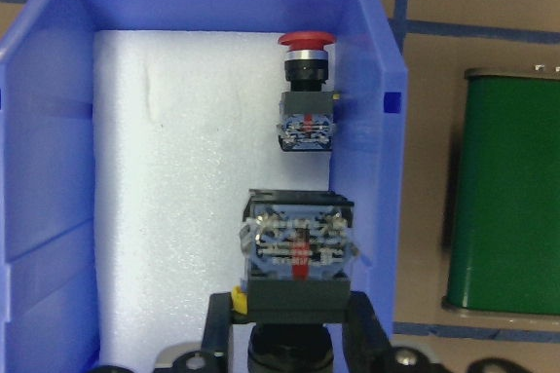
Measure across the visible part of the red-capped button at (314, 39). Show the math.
Real span ≈ 3.8 cm
Opposite edges: (278, 42), (335, 38)
Apparent span = √((335 - 278)² + (42 - 38)²) = 57 px
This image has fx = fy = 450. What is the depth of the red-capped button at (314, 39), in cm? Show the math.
Depth = focal length × real span / apparent span = 450 × 3.8 / 57 = 30.0 cm
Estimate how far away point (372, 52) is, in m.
0.24
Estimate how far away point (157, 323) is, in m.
0.33
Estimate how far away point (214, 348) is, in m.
0.12
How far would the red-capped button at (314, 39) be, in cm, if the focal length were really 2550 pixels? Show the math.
Depth = focal length × real span / apparent span = 2550 × 3.8 / 57 = 170.0 cm
